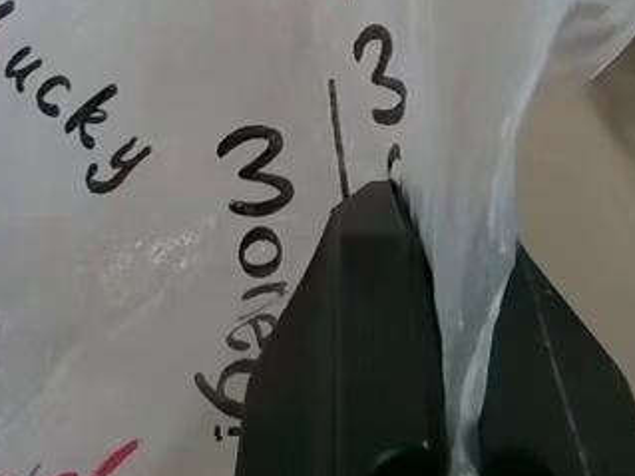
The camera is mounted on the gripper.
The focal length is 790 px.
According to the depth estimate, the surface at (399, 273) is 3 in from the camera.
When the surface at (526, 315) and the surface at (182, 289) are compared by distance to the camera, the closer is the surface at (526, 315).
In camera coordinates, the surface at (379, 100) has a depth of 4 in.
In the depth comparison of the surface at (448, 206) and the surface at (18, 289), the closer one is the surface at (448, 206).
